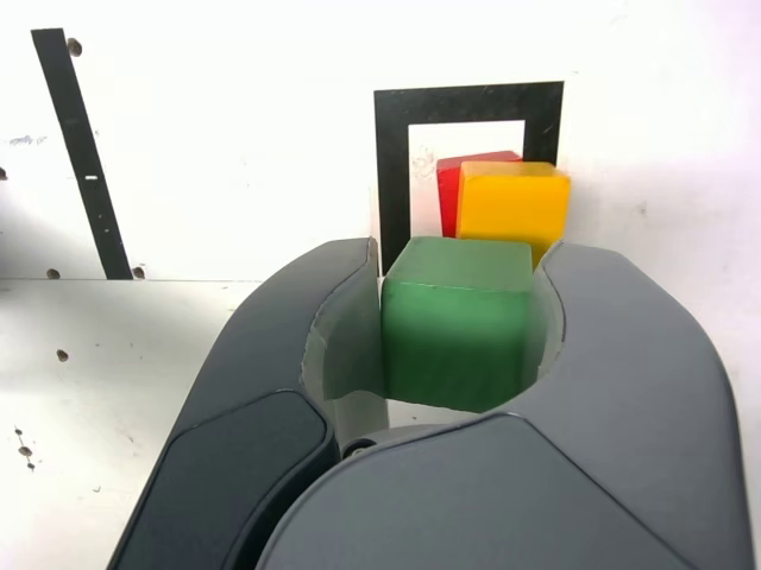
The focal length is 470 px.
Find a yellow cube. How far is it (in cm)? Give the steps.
Location: (511, 201)
Endpoints: (458, 208), (565, 216)
Apparent span = sqrt((565 - 458)^2 + (216 - 208)^2) = 107 px
Real span: about 4.1 cm
Distance = focal length * real span / apparent span = 470 * 4.1 / 107 = 18.0 cm
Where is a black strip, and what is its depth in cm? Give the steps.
Location: (54, 56)
Endpoints: (46, 30), (122, 278)
Apparent span = sqrt((122 - 46)^2 + (278 - 30)^2) = 259 px
Real span: about 14.9 cm
Distance = focal length * real span / apparent span = 470 * 14.9 / 259 = 27.0 cm
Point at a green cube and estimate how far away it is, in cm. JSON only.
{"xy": [456, 297], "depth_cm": 11.6}
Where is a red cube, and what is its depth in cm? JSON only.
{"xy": [445, 171], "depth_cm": 21.9}
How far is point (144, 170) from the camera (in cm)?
28.0
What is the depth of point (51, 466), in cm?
39.3
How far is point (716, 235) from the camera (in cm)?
25.3
